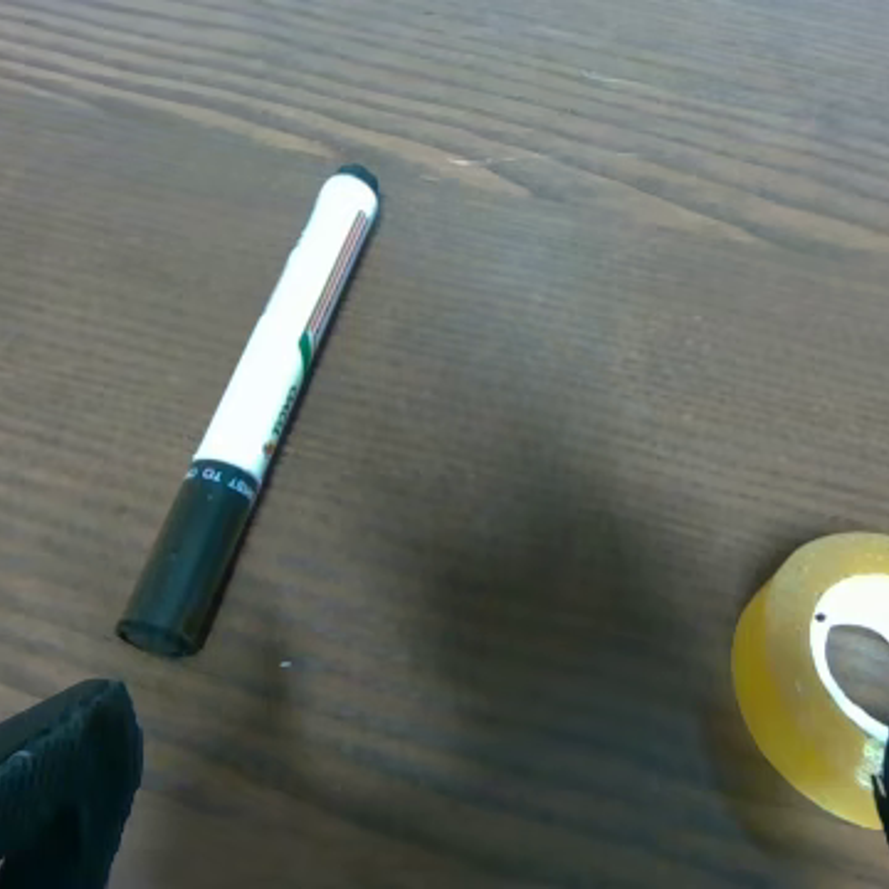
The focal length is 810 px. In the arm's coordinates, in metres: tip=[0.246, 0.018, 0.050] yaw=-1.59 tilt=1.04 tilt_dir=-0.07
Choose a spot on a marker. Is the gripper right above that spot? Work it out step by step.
Marker: at (171, 606)
Where the gripper would land: (462, 818)
Error right in the image ≈ -0.060 m
Error up in the image ≈ 0.035 m
Image right, in the arm's axes = (cos(yaw), sin(yaw)) = (cos(-1.59), sin(-1.59)) = (-0.019, -1.000)
Image up, in the arm's axes = (-sin(yaw), cos(yaw)) = (1.000, -0.019)
Move = error right * image right + error up * image up = -0.060 * (-0.019, -1.000) + 0.035 * (1.000, -0.019) = (0.036, 0.059) m
New position = tip + move = (0.246, 0.018) + (0.036, 0.059) = (0.282, 0.077) m
Length of the move = sqrt(0.036^2 + 0.059^2) = 0.069 m
Lined up (within 0.02 m)? 0.069 >= 0.02, so no
